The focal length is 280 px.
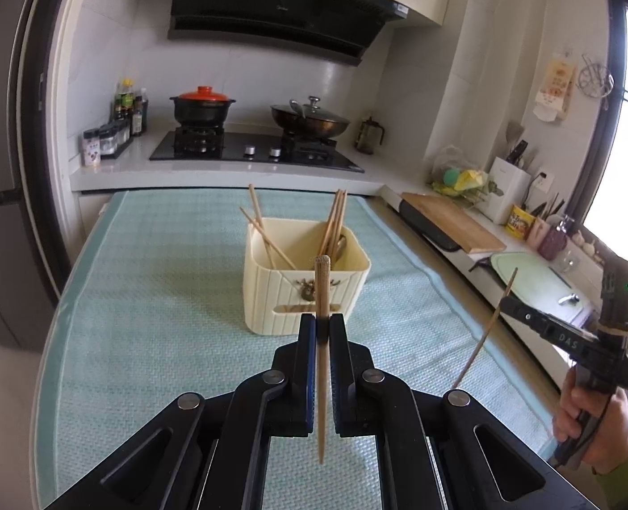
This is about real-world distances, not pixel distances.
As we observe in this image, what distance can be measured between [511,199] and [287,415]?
1.15 metres

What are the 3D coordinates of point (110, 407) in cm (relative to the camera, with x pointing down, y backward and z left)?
(18.5, -22.8, 24.9)

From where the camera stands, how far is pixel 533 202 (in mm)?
850

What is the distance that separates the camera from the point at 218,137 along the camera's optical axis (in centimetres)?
89.4

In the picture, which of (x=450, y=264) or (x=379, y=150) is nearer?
(x=450, y=264)

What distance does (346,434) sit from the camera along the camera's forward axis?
65 mm

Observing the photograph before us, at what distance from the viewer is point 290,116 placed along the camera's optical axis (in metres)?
0.90

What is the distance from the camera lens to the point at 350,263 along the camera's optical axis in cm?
41.9

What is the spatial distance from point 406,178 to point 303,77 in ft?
2.27

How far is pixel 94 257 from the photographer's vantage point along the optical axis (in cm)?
41.7

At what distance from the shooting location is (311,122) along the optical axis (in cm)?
89.8

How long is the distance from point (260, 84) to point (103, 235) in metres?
0.99

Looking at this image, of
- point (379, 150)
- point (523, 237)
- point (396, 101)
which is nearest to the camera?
point (523, 237)

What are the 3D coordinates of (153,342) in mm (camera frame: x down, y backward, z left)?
(123, -327, 225)

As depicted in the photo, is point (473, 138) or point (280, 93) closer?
point (473, 138)

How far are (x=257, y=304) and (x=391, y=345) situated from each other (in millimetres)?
225

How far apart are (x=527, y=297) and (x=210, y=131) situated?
109.3 centimetres

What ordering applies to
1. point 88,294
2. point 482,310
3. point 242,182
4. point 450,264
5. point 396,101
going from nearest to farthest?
point 88,294 < point 482,310 < point 450,264 < point 242,182 < point 396,101

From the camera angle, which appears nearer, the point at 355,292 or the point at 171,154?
the point at 355,292

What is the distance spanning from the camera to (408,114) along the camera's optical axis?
3.546 feet

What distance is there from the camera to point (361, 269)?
1.271 ft

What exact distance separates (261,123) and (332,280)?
112.1 centimetres

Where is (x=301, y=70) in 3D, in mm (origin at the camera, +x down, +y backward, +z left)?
(-873, -1100, 65)
